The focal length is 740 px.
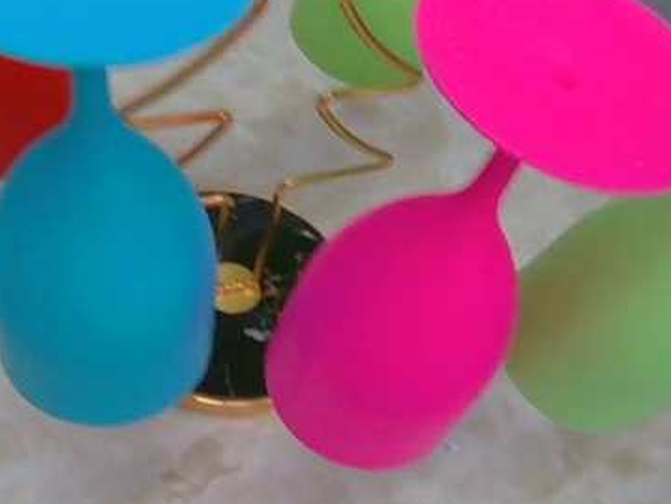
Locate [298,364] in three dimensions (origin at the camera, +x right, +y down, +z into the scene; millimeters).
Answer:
(-13, 40, 257)

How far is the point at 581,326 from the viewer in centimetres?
27.4

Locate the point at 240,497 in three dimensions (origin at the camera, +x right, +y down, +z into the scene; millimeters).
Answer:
(-53, 138, 402)

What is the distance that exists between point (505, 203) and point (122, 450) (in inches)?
13.58

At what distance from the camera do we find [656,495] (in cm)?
47.2

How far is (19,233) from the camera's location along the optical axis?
0.668 ft

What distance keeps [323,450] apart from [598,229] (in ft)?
0.425

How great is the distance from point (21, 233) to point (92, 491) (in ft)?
0.751

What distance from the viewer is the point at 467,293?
0.221m

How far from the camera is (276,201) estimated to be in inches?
19.14

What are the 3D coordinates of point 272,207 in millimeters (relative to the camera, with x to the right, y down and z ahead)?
(-42, -29, 490)

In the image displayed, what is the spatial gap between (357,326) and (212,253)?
0.057 metres

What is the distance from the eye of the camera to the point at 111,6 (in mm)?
147

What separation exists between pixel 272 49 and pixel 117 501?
0.383m

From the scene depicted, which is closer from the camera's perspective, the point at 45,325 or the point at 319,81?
the point at 45,325

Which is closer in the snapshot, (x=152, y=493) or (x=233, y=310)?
(x=152, y=493)

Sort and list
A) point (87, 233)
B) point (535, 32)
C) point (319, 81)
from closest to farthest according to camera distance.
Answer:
point (535, 32)
point (87, 233)
point (319, 81)

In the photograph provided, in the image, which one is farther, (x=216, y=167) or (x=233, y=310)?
(x=216, y=167)

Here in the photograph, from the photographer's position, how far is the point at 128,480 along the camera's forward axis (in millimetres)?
392

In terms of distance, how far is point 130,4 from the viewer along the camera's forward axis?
149mm

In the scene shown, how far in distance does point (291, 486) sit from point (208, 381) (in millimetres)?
77

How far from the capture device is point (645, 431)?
49.8cm

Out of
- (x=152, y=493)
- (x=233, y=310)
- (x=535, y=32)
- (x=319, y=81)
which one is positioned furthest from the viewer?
(x=319, y=81)
